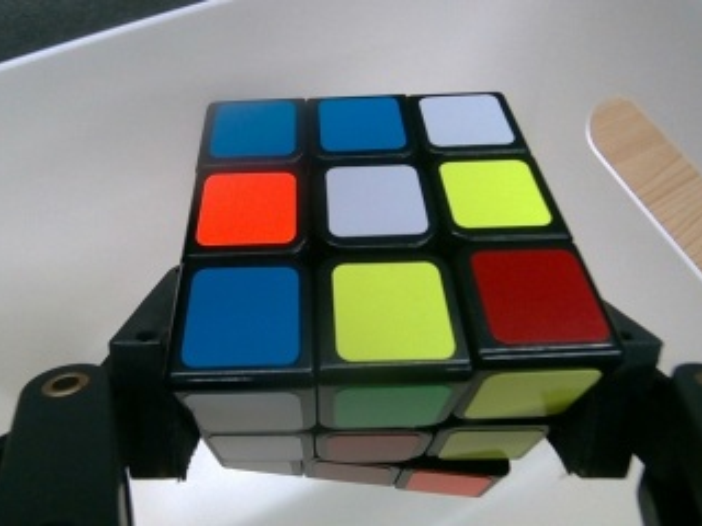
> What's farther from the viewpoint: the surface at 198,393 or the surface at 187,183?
Checking the surface at 198,393 against the surface at 187,183, the farther from the camera turns out to be the surface at 187,183.
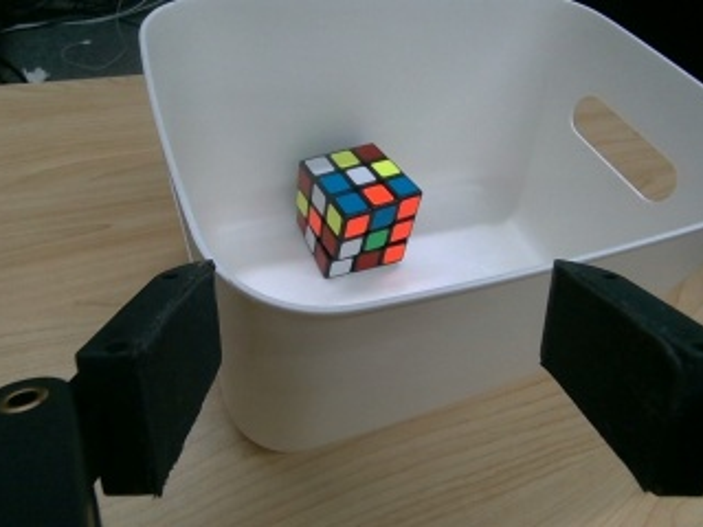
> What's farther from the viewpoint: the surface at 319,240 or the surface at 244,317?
Checking the surface at 319,240 against the surface at 244,317, the farther from the camera turns out to be the surface at 319,240.
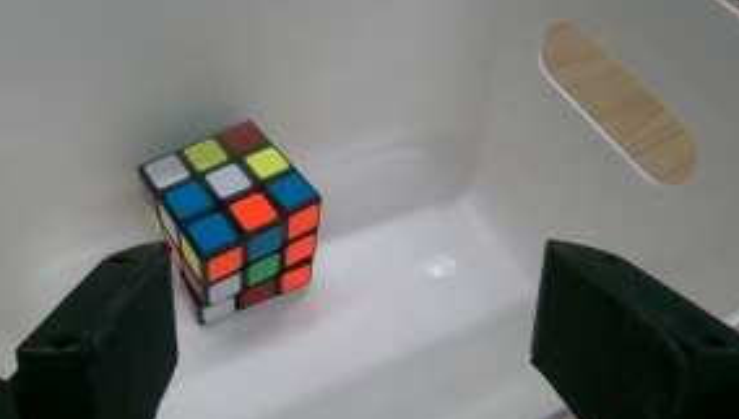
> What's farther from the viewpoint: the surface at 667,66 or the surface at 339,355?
Checking the surface at 667,66 against the surface at 339,355, the farther from the camera turns out to be the surface at 339,355.
